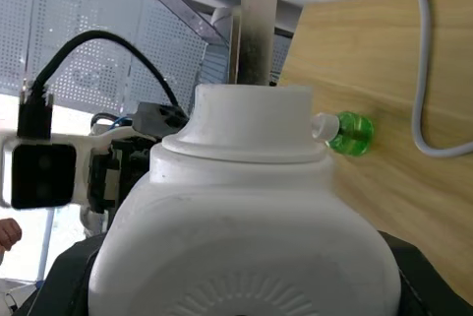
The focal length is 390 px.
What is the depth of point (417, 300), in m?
0.064
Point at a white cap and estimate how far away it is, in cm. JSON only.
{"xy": [325, 124], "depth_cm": 40.2}
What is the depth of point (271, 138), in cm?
6.7
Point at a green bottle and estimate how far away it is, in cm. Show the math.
Location: (345, 132)
Endpoints: (335, 151), (348, 111)
Span in pixels = sqrt((348 - 335)^2 + (151 - 111)^2) = 42 px
Real span ≈ 4.5 cm
Depth = focal length * real span / span in pixels = 390 * 4.5 / 42 = 41.8 cm
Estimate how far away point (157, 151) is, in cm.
7.5
